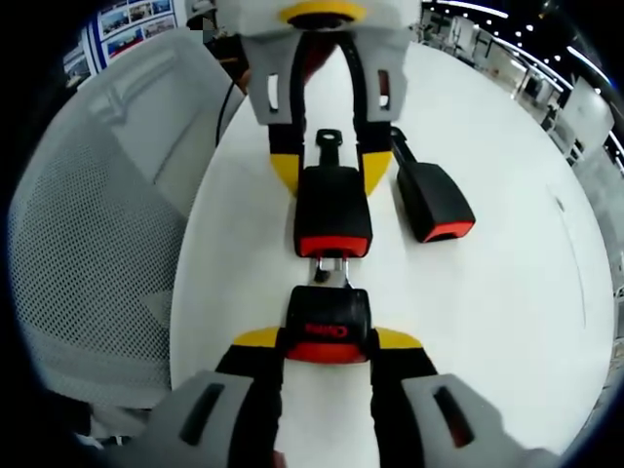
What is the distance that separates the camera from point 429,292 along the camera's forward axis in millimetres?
132

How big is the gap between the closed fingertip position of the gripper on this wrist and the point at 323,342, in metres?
0.024

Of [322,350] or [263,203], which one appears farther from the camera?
[263,203]

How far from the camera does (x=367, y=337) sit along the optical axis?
0.104 m

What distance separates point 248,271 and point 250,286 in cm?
1.1

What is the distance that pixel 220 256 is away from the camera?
14.7 centimetres

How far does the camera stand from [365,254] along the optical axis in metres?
0.136

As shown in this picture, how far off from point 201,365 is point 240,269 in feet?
0.261

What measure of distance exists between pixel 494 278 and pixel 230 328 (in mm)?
221

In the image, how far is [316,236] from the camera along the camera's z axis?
122mm

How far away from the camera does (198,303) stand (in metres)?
0.130

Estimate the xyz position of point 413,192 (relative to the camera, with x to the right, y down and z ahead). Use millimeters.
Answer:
(73, -36, 145)

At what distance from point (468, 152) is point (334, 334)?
28.0cm

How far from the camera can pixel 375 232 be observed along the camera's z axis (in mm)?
155

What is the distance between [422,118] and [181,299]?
36.3 centimetres

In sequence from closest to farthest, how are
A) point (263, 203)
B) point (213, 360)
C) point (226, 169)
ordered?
1. point (213, 360)
2. point (263, 203)
3. point (226, 169)

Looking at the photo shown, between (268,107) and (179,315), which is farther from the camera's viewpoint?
(179,315)

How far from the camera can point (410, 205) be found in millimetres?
150

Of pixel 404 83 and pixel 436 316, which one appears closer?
pixel 404 83

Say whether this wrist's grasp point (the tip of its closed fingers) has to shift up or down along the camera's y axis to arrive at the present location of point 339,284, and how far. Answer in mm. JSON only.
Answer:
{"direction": "up", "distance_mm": 33}

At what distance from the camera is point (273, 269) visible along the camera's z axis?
5.60 inches

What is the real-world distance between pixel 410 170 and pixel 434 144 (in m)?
0.107

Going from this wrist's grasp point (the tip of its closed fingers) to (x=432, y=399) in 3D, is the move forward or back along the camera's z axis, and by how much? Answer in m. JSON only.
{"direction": "back", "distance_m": 0.083}

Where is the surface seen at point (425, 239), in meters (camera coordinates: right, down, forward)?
(0.079, 0.000, 0.139)

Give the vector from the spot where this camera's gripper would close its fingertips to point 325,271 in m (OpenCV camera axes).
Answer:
(0.000, -0.041, 0.008)

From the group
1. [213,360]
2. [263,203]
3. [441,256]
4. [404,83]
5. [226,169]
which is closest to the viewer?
[404,83]

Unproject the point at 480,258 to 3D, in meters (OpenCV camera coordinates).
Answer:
(0.144, 0.017, 0.142)
